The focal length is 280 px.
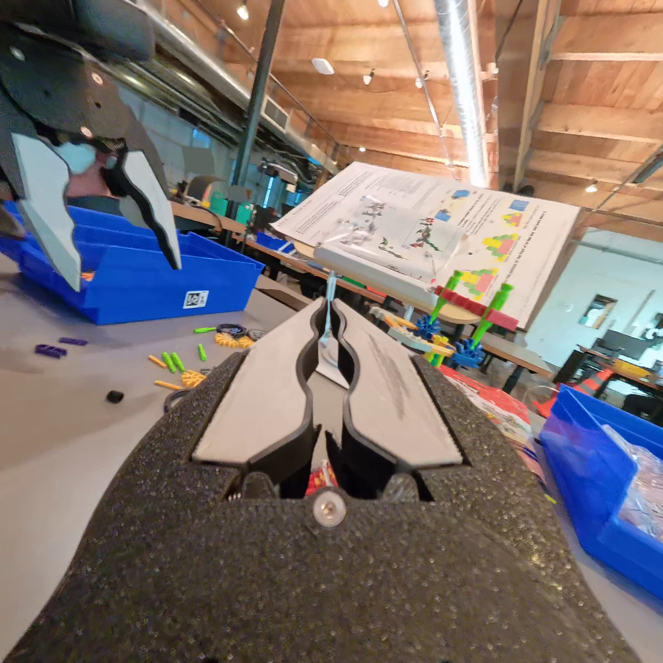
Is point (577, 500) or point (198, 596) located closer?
point (198, 596)

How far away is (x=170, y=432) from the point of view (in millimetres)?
69

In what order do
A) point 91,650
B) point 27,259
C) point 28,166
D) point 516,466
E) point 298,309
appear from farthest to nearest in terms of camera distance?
1. point 298,309
2. point 27,259
3. point 28,166
4. point 516,466
5. point 91,650

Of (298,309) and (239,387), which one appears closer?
(239,387)

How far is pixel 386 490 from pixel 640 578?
1.227ft

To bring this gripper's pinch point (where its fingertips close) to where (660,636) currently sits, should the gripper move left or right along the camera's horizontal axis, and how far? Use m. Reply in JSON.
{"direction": "right", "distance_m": 0.254}

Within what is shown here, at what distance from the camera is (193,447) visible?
6.6 cm

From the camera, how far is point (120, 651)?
0.037 metres

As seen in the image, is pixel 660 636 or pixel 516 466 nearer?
pixel 516 466

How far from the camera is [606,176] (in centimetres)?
427.1

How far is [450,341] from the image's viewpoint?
1.448 metres

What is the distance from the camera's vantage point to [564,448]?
389mm

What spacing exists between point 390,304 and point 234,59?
5.785m

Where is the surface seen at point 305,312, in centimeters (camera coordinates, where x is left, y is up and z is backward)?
(1.1, 0.8, -11.9)

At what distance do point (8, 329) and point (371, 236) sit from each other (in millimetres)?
458

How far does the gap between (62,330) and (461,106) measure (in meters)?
3.901

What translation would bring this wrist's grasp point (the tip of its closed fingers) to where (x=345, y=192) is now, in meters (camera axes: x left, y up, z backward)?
(-0.027, 0.264, -0.404)

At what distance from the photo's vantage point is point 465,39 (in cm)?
218.5

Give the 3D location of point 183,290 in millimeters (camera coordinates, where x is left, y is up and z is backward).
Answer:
(222, 62, -418)

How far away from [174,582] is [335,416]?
0.993ft

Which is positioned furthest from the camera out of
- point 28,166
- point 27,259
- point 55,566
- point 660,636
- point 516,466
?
point 27,259

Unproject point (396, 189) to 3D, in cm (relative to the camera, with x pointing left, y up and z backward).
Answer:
(-12.6, 27.7, -54.0)

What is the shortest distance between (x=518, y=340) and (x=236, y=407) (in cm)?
422.0

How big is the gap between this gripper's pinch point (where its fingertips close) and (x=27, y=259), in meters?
0.433

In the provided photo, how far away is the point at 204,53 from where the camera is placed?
156.74 inches

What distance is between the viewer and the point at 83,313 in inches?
13.43

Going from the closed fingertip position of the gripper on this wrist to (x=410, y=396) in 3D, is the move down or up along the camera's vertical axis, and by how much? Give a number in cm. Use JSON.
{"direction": "down", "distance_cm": 3.4}
